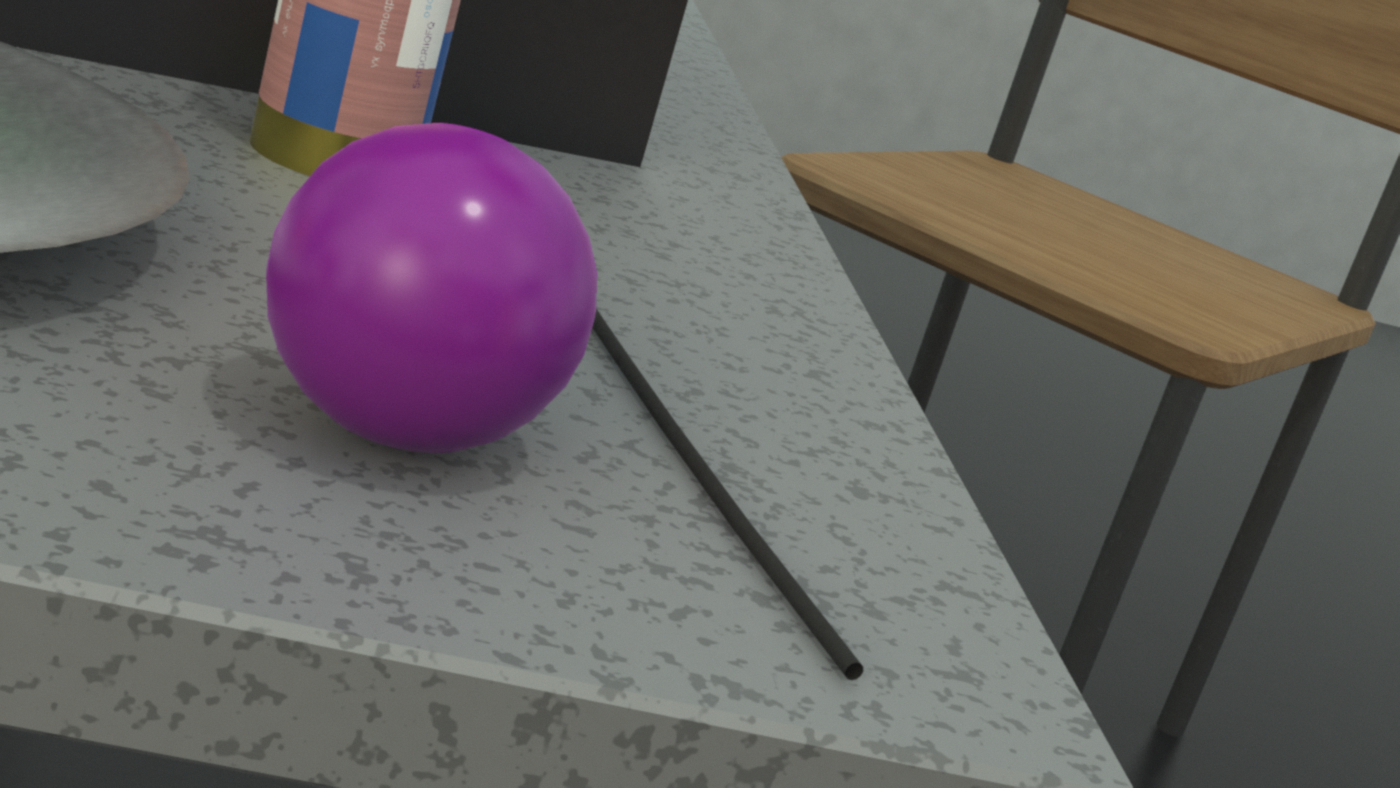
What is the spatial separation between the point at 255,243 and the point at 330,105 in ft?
0.26

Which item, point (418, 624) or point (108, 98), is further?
point (108, 98)

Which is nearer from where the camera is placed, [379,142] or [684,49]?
[379,142]

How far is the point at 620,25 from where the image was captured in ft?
2.13

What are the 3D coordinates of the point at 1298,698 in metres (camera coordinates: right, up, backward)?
(0.650, -0.331, -1.994)

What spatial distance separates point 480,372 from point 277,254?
0.155 ft

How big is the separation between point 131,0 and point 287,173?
100 millimetres

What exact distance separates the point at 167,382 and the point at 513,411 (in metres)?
0.07

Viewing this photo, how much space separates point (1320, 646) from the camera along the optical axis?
2156 millimetres

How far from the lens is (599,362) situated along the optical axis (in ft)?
1.52

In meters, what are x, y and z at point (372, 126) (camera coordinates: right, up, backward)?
(-0.097, 0.079, -0.541)

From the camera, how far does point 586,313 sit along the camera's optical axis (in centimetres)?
36.6

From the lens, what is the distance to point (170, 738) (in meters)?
0.31

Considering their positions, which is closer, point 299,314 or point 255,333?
point 299,314

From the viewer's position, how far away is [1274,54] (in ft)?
5.56

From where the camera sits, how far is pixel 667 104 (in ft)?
2.63

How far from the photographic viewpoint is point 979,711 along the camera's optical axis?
344mm

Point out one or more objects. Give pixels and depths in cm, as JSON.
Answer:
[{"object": "ball", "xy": [431, 287], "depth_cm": 34.1}]
